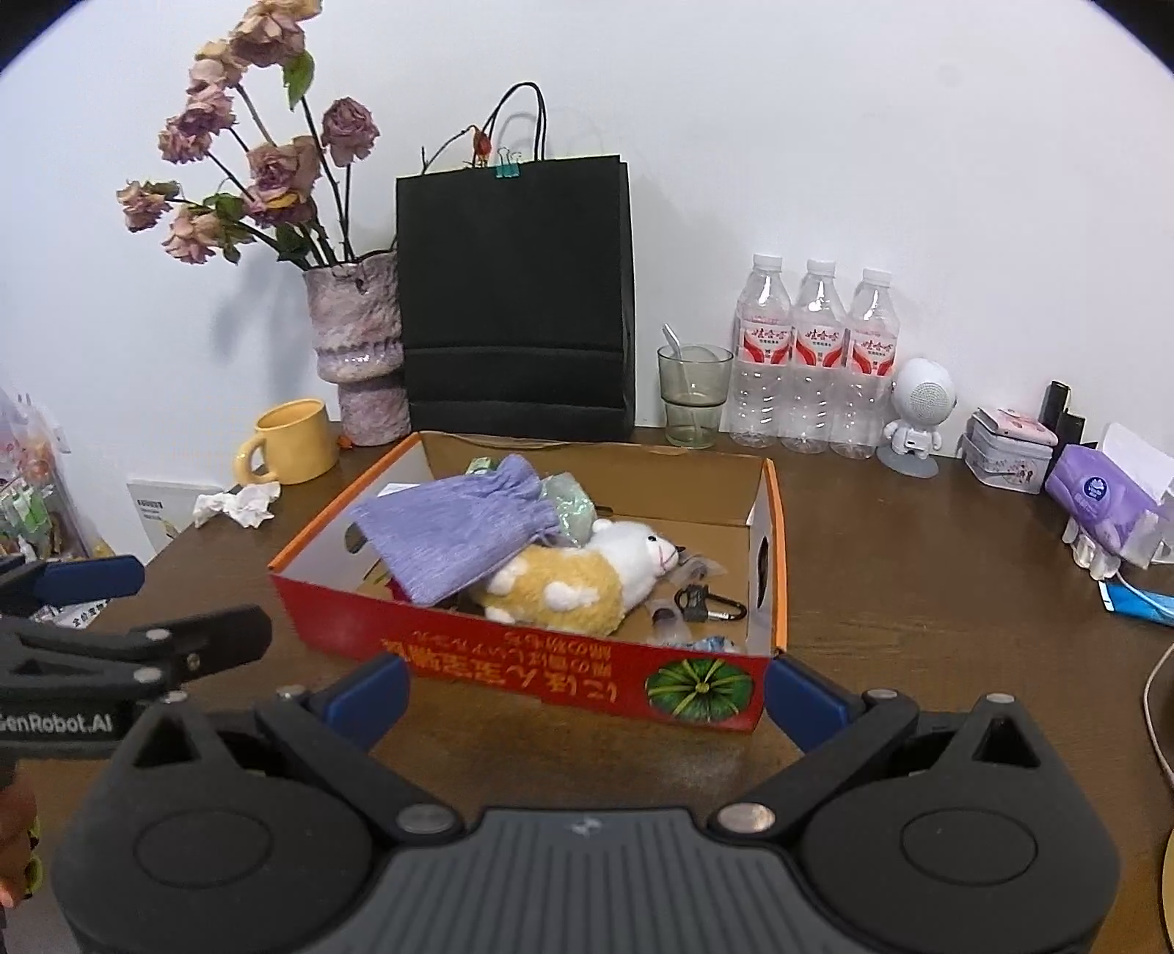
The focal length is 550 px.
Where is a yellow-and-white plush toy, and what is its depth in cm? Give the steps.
Location: (585, 591)
Opposite edges: (554, 547), (617, 628)
Size in pixels = √((617 - 554)² + (628 - 547)²) = 103 px
Actual size ≈ 6.7 cm
Depth = focal length × actual size / size in pixels = 550 × 6.7 / 103 = 35.8 cm
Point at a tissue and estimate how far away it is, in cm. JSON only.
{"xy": [250, 501], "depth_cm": 52.6}
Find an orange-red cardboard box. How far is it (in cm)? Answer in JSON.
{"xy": [719, 505], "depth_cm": 47.4}
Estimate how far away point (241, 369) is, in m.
0.769
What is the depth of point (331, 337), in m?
0.570
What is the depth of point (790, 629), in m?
0.374
